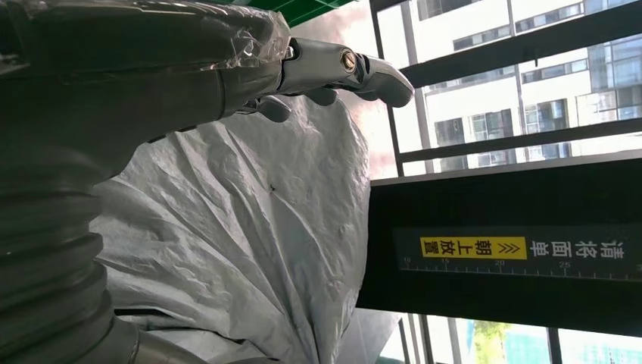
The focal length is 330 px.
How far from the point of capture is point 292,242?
21.6cm

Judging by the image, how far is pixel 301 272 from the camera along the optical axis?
0.209 m
